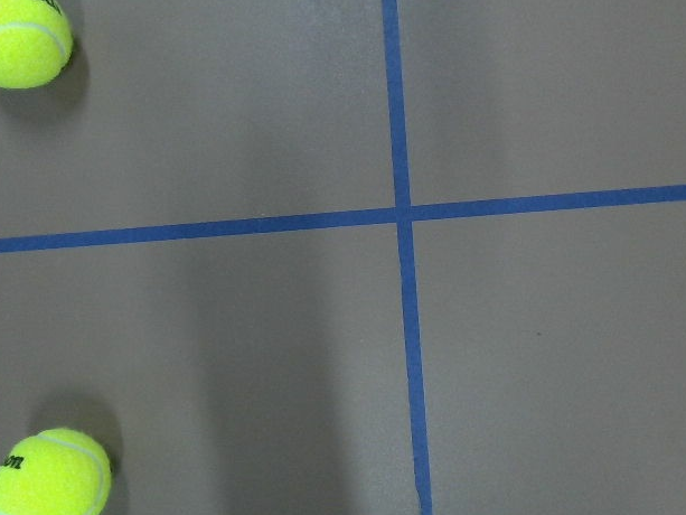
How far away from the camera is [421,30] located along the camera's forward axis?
1.110 ft

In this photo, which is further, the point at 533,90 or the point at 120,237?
the point at 120,237

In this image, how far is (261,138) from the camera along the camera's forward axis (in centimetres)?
34.7

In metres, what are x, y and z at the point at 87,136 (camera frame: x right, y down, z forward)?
(-0.176, -0.084, 0.355)

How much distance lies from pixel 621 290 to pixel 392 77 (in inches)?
8.04

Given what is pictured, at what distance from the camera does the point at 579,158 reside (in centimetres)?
33.4

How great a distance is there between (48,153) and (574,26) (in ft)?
1.19

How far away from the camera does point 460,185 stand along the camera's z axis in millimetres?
340

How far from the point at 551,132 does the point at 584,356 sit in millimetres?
148

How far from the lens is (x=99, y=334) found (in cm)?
35.9

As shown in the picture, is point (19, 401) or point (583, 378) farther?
point (19, 401)

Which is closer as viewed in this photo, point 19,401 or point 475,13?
point 475,13

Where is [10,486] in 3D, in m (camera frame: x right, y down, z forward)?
(-0.193, 0.133, 0.298)

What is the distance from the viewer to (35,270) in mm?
361

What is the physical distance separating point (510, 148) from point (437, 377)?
159 millimetres

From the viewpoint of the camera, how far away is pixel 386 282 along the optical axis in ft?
1.13

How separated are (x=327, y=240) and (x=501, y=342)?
134 millimetres

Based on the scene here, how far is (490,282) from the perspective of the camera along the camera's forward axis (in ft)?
1.12

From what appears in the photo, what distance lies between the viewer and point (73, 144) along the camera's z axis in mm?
356

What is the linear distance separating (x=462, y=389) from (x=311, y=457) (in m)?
0.11

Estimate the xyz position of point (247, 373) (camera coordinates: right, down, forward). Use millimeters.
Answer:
(-65, 79, 353)
